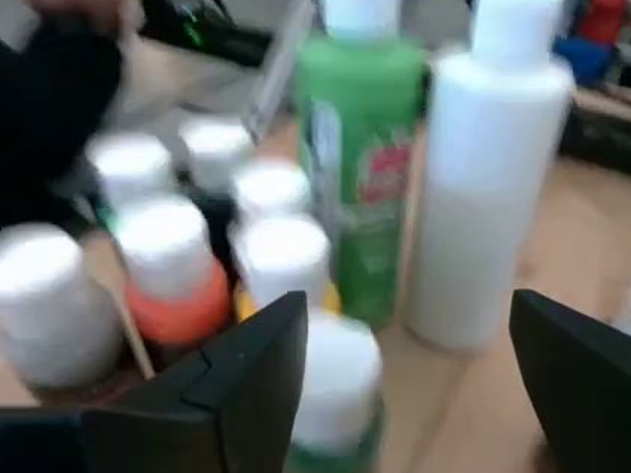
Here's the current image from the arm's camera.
- Determine the distance from the point at (585, 339) to the point at (439, 237). (in cm)
= 12.3
- Between the point at (502, 388) and the point at (268, 351), what's the distance, in cm?
= 17.6
- Is the distance from the camera to the point at (346, 43) smaller than the distance from the camera to the point at (398, 327)?
= Yes
- Which lies at the greater depth: the point at (585, 339) or the point at (439, 237)?
= point at (439, 237)
- I'd like to know the distance between the point at (596, 173) and the point at (346, 43). (in cm)
= 28.2
